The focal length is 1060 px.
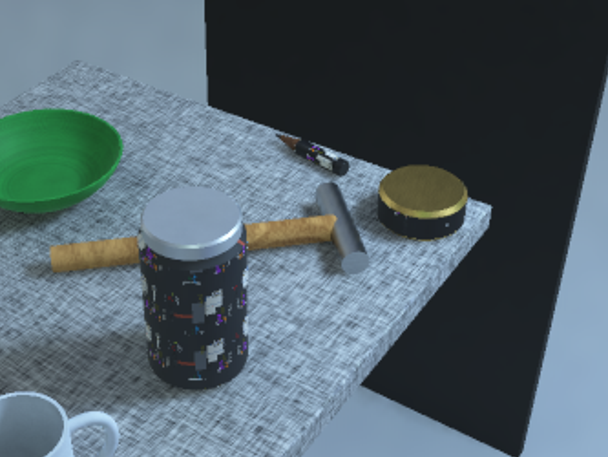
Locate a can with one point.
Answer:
(422,201)

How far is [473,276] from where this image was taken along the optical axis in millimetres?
1517

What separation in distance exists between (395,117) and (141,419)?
0.721m

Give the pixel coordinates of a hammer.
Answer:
(260, 236)

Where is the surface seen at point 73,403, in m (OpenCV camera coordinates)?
(-0.186, 0.141, 0.848)

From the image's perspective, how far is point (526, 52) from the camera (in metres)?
1.287

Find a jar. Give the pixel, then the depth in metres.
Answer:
(194, 287), 0.789 metres

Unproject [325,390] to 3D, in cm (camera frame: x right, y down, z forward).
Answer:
(1.7, 13.1, 86.9)

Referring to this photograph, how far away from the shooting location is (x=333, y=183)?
105.3cm

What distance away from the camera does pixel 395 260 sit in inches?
39.47

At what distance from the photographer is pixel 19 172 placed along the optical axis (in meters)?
1.093

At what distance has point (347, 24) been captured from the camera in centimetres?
140.3

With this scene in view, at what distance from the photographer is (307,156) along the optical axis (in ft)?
3.671

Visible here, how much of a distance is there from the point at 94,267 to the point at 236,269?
0.736ft

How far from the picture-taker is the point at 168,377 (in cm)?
85.5
